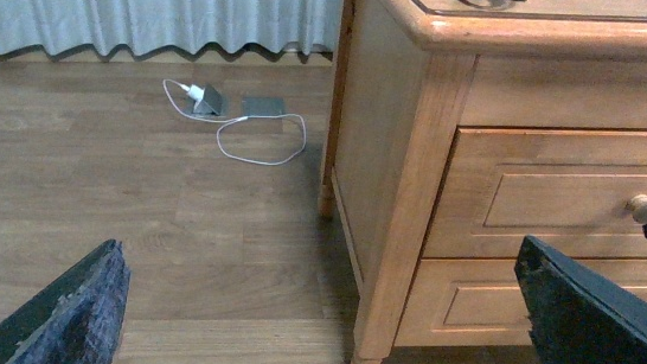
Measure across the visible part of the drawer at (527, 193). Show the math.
True size ≈ 18.8 cm
Edges: (440, 193), (639, 193)
Size in the image = 639 - 440 = 199 px
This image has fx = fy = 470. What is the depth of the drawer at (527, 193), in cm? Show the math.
Depth = focal length * true size / size in the image = 470 * 18.8 / 199 = 44.4 cm
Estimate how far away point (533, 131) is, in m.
0.395
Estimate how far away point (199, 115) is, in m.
1.307
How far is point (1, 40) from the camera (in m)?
1.551
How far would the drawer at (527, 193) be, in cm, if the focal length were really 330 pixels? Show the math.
Depth = focal length * true size / size in the image = 330 * 18.8 / 199 = 31.2 cm
